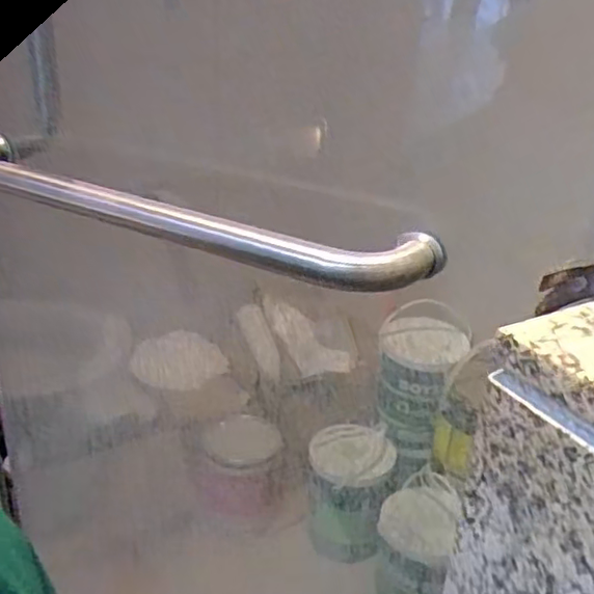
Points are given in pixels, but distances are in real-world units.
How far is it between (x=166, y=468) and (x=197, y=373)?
1.025 feet

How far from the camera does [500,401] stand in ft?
1.045

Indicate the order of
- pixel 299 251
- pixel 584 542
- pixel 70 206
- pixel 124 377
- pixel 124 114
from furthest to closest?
pixel 124 377 > pixel 124 114 > pixel 70 206 > pixel 299 251 > pixel 584 542

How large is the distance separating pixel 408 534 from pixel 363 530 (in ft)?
0.482

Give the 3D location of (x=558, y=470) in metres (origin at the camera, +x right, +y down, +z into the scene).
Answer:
(0.116, 0.078, 0.296)

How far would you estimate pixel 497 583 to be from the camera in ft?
1.139

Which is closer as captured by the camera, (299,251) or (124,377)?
(299,251)

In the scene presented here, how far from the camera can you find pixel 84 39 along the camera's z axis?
53.6 cm

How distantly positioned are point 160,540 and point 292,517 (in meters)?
0.275

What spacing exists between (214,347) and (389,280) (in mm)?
1263

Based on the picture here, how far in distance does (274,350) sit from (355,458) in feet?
1.101

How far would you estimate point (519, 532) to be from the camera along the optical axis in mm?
325

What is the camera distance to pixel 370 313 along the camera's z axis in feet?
5.399

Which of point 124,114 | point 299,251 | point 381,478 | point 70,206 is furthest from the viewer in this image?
point 381,478

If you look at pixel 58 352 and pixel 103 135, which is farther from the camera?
pixel 58 352

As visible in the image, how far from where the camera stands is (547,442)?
0.982 ft

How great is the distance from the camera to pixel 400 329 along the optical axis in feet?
4.501

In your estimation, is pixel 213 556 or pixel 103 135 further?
pixel 213 556

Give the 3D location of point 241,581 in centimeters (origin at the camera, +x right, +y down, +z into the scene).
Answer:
(-10.9, 55.8, 129.1)

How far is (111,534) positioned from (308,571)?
1.339 feet

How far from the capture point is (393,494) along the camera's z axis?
4.025ft

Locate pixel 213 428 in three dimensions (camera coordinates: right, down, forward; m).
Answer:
(-0.174, 0.274, 1.368)

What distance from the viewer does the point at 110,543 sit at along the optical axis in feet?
4.353
